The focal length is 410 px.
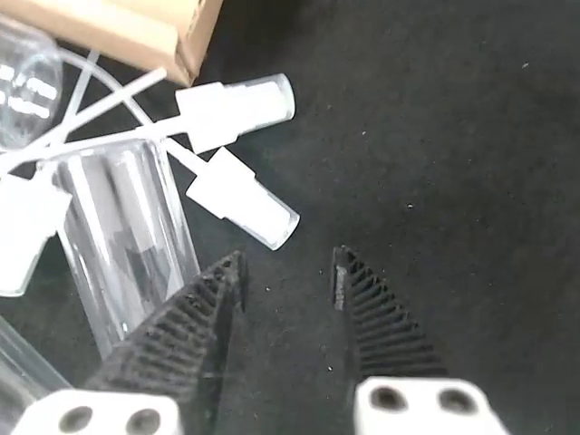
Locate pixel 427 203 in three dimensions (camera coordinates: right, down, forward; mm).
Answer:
(65, -4, 189)

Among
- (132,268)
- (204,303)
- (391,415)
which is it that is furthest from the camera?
(132,268)

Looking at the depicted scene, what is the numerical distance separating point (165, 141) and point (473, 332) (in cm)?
16.8

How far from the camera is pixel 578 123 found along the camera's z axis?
0.634ft

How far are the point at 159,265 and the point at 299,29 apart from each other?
114 millimetres

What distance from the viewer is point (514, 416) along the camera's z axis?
21.0cm

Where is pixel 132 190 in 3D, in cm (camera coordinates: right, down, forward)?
(-6.0, -0.9, 16.3)

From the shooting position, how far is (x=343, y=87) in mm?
178

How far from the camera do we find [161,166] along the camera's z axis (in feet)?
0.54

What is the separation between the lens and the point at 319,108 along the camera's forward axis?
17.8 cm

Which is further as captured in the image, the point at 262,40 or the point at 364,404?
the point at 262,40

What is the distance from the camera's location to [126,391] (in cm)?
8.2

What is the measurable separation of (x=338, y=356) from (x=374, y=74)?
12.9cm

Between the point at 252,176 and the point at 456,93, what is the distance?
0.10 m

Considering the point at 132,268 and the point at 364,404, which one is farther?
the point at 132,268

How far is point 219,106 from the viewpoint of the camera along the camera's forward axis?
159 millimetres

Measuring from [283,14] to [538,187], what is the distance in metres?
0.14

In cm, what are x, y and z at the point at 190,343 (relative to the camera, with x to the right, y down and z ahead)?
(-2.2, 3.0, 9.5)

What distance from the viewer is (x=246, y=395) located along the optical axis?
0.628 ft

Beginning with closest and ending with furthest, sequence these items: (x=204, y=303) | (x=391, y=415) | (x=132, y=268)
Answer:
(x=391, y=415)
(x=204, y=303)
(x=132, y=268)

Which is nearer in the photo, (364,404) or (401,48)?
(364,404)

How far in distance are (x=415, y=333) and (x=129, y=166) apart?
0.396 feet

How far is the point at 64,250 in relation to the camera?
171mm
